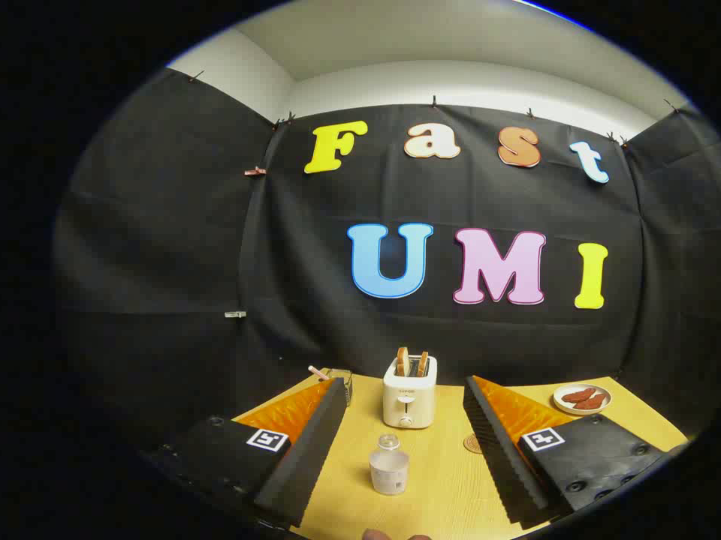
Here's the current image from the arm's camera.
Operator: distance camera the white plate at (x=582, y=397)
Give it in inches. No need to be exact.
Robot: Close to 15 inches.
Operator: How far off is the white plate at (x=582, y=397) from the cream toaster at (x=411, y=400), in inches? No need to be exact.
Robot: Approximately 21 inches.
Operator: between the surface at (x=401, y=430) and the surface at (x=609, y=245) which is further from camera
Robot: It would be the surface at (x=609, y=245).
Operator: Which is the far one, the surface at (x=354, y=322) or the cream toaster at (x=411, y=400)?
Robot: The more distant is the surface at (x=354, y=322).
